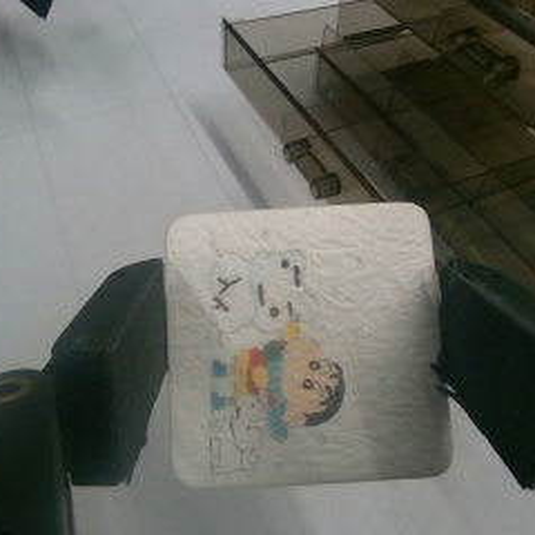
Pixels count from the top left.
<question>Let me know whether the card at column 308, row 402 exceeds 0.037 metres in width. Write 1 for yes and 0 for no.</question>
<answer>1</answer>
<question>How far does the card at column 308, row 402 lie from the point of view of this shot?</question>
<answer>0.085 metres</answer>
